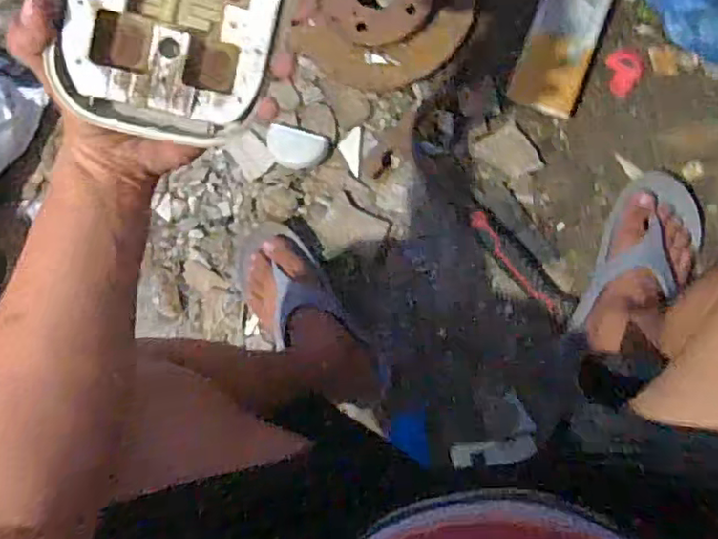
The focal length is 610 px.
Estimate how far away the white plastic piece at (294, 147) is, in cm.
82.6
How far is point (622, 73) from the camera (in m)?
0.77
